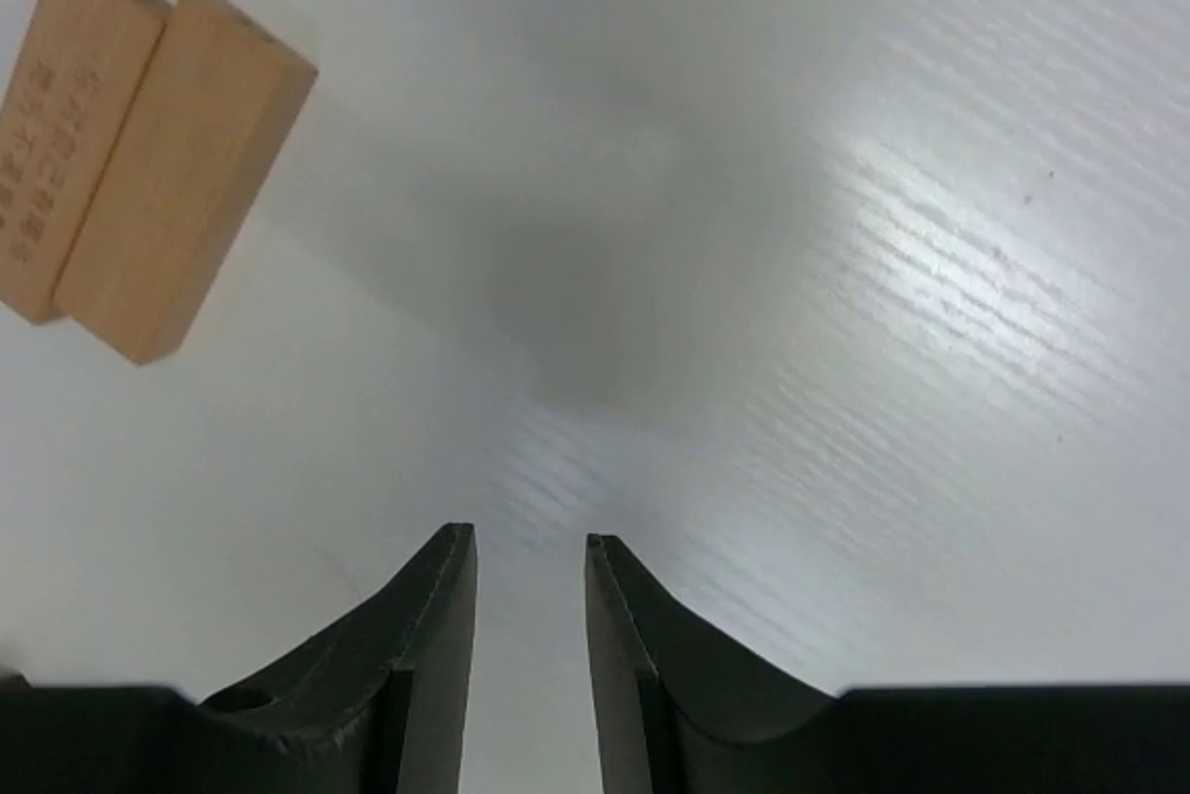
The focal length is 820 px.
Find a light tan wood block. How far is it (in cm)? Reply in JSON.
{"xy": [224, 88], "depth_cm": 15.5}
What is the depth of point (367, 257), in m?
0.175
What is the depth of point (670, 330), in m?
0.167
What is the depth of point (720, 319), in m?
0.164
